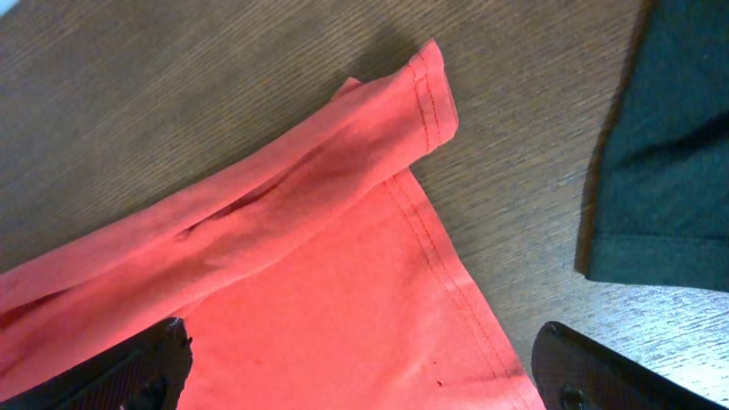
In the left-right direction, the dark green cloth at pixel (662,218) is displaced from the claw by 0.14 m right.
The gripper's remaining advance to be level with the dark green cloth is 0.08 m.
